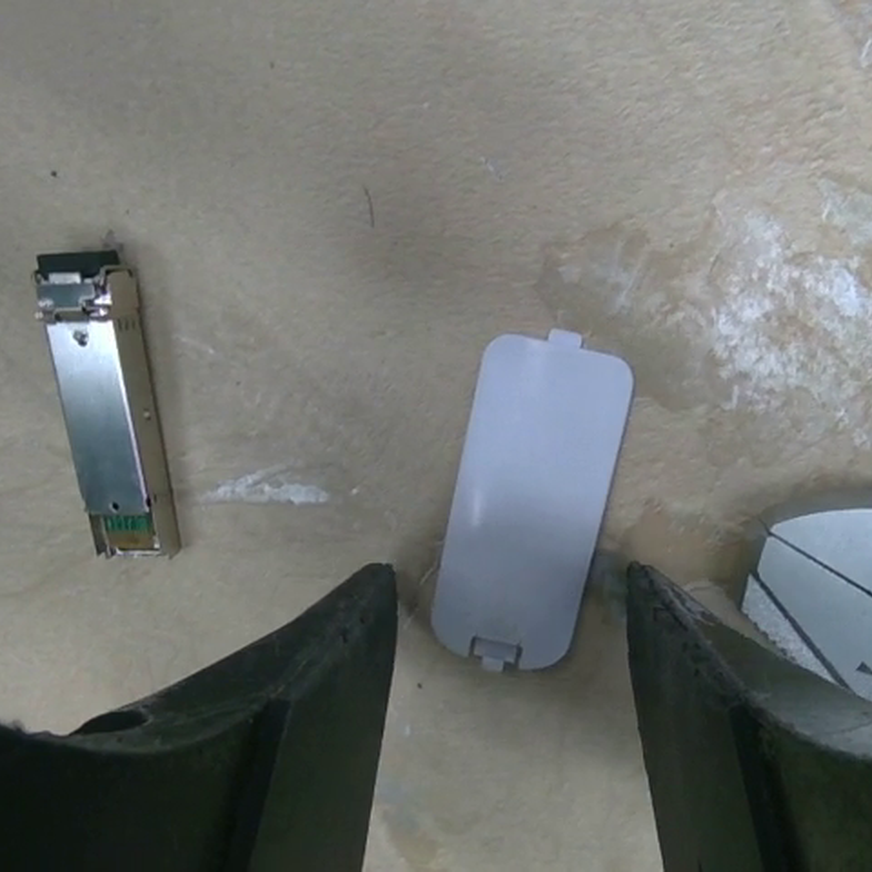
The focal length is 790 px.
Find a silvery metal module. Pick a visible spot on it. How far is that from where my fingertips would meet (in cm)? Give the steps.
Where the fingertips would meet: pixel (509, 586), depth: about 14.8 cm
Silvery metal module: pixel (84, 282), depth: about 13.5 cm
Ahead = object depth - fingertip depth = 13.5 - 14.8 = -1.3 cm
Right of the fingertips: about -7.3 cm
Down from the fingertips: about -5.4 cm
Total distance = sqrt(ahead^2 + right^2 + down^2) = sqrt((-1.3)^2 + (-7.3)^2 + (-5.4)^2) = 9.2 cm
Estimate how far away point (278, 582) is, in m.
0.16
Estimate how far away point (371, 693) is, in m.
0.12
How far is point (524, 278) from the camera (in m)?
0.14
